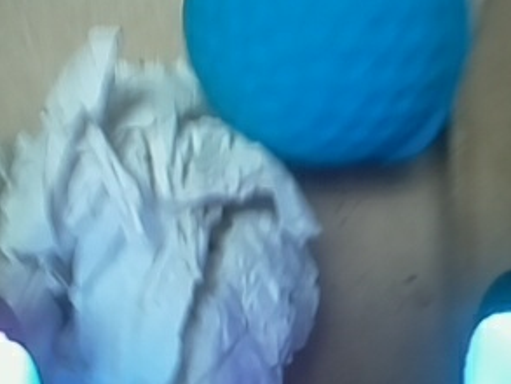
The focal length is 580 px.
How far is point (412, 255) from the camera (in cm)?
9.6
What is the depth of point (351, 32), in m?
0.07
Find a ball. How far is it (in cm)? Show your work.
Pixel: (328, 18)
Edge pixels: (183, 16), (468, 16)
Span in pixels = 468 - 183 = 285 px
Real span ≈ 3.7 cm
Depth = focal length × real span / span in pixels = 580 × 3.7 / 285 = 7.5 cm
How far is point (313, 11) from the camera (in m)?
0.07
